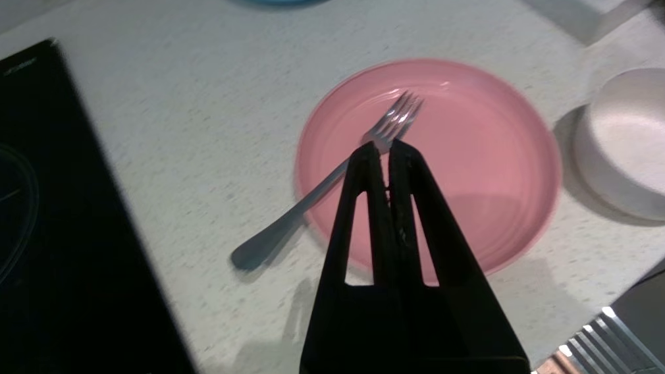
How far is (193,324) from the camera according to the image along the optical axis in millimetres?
309

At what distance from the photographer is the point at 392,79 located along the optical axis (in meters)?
0.365

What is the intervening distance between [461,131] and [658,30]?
0.214 m

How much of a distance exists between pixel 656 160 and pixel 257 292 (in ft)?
1.033

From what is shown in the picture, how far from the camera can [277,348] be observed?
295mm

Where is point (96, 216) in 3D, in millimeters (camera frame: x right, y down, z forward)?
(-193, 24, 351)

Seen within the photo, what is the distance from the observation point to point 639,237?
0.296 m

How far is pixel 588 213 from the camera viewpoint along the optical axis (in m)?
0.308

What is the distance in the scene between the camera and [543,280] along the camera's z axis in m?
0.292

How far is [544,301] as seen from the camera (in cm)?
28.6

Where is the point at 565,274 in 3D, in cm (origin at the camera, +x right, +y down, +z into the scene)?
(16.2, 6.1, 29.2)

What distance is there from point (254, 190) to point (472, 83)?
0.665 feet

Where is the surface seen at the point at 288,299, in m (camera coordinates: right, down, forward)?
(-0.032, 0.081, 0.309)

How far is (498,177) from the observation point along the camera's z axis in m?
0.324

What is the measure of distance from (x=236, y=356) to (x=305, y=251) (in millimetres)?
86

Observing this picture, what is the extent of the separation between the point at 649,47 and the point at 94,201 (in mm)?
499

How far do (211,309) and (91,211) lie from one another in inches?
5.35

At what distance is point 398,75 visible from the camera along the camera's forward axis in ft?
1.196
